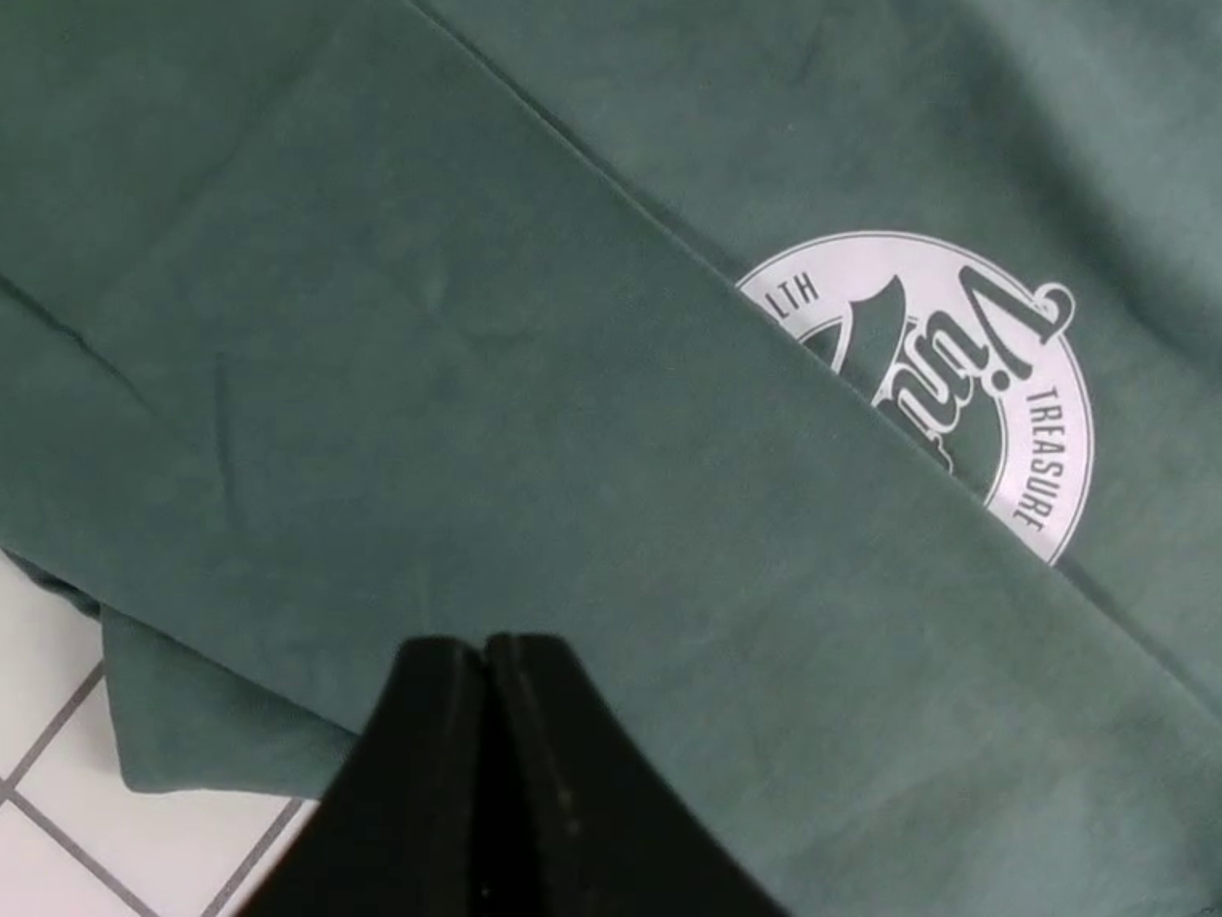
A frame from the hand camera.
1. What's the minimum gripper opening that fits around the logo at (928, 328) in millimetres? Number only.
38
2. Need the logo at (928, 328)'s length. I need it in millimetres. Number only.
67
